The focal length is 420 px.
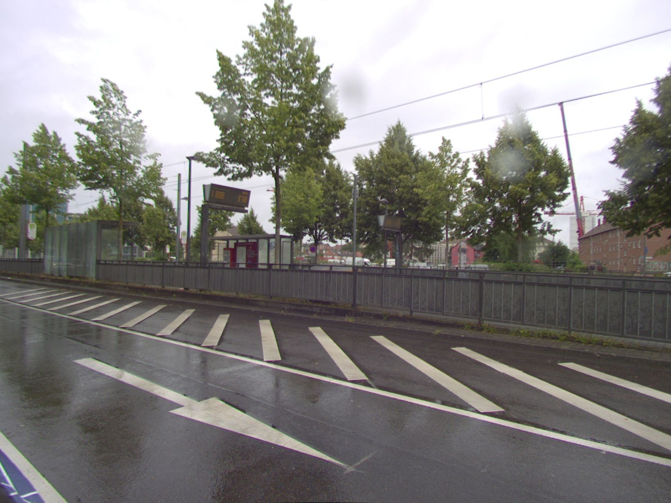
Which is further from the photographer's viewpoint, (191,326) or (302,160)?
(191,326)

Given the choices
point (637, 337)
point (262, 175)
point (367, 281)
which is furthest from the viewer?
point (262, 175)

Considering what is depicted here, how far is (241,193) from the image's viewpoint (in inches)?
570

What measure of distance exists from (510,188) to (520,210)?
2.79 m

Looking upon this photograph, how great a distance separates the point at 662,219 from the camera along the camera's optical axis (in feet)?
79.5

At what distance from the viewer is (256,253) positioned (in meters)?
30.4

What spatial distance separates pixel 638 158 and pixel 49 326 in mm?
29690

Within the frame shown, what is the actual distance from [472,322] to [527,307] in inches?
39.7

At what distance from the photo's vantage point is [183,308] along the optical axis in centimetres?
1223

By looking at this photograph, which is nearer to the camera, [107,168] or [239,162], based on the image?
[239,162]

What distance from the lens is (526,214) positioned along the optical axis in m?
30.5

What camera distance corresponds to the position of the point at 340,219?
40.3 m

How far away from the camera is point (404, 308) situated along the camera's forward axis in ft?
28.3

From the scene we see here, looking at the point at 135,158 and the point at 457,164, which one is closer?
the point at 135,158

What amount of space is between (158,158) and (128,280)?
17.9 ft

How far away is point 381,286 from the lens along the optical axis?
898cm

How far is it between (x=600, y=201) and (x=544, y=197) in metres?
3.38

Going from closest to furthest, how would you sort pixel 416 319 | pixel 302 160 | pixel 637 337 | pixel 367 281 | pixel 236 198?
pixel 637 337 → pixel 416 319 → pixel 367 281 → pixel 302 160 → pixel 236 198

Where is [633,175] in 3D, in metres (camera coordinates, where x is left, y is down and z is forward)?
(-17.48, -4.37, 24.91)

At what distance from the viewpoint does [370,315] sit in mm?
8888

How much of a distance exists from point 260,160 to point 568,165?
2594cm

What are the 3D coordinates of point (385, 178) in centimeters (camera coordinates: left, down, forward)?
(-398, -561, 3332)

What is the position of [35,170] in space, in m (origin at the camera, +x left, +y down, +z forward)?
(17.90, -4.69, 24.61)
